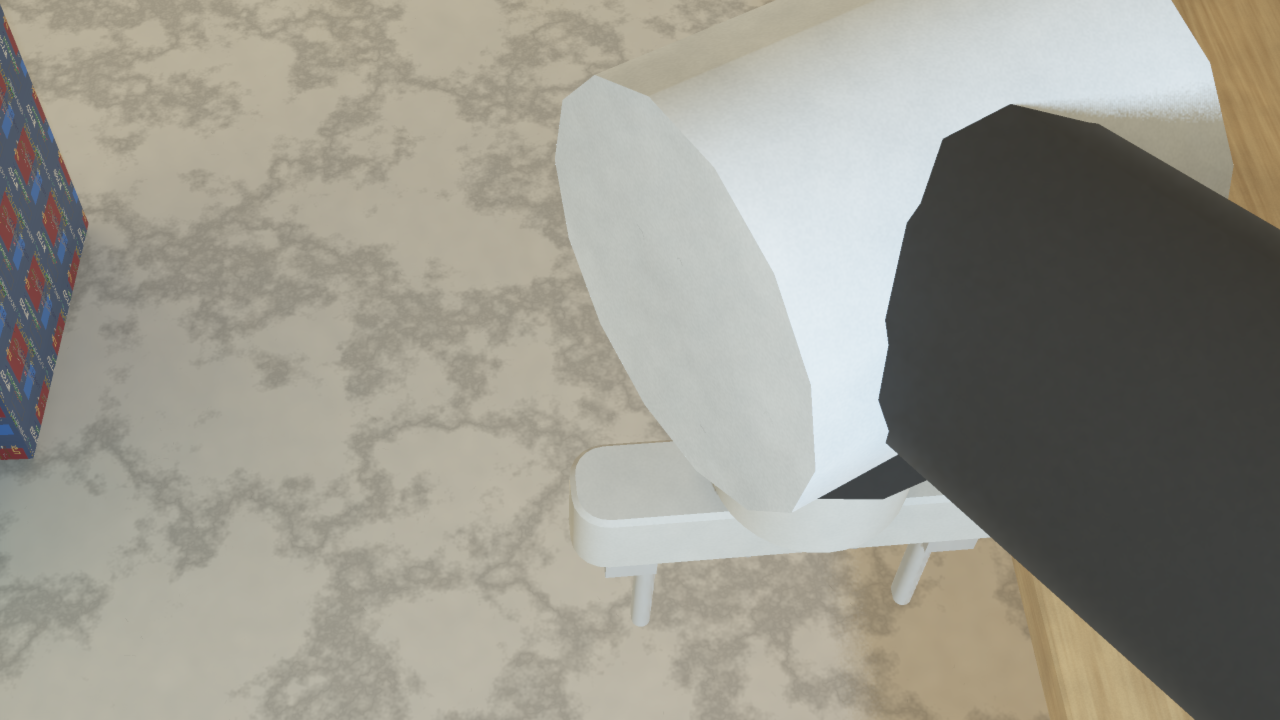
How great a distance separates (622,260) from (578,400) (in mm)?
1256

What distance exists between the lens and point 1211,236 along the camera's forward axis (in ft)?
0.914

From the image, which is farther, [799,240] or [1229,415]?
[799,240]

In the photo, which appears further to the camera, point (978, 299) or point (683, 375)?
point (683, 375)

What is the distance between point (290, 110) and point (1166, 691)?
68.58 inches

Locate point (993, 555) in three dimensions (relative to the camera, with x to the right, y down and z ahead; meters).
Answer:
(0.344, 0.191, 1.496)

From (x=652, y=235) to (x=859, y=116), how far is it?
0.183 feet

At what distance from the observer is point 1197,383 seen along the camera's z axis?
258 millimetres

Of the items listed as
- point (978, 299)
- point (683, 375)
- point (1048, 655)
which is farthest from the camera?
point (1048, 655)

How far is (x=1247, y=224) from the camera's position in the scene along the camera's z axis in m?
0.287

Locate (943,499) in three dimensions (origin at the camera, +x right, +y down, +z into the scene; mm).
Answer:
(91, 42, 460)

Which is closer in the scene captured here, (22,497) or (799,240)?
(799,240)

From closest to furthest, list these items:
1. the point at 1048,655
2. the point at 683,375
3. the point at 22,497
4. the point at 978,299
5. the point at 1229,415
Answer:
1. the point at 1229,415
2. the point at 978,299
3. the point at 683,375
4. the point at 1048,655
5. the point at 22,497

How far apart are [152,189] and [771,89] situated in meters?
1.621

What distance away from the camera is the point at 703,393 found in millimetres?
353

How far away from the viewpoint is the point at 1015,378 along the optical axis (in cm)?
28.2

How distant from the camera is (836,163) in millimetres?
304

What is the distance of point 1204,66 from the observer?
0.332 m

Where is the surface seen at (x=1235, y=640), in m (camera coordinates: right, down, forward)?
(0.096, 0.045, 0.248)

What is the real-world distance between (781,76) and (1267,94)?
77.5 cm

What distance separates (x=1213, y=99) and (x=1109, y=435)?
0.107 metres

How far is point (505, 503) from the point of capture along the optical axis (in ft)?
5.032

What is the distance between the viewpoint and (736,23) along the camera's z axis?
0.337 m
